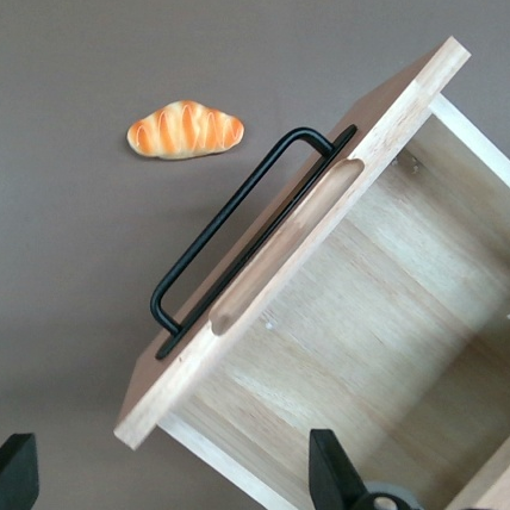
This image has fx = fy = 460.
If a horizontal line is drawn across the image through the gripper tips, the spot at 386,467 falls below it.
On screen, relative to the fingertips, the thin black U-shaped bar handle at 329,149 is higher.
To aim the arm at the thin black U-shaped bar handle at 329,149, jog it 0.096 metres right and 0.106 metres up.
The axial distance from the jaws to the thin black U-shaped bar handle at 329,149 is 0.162 metres.
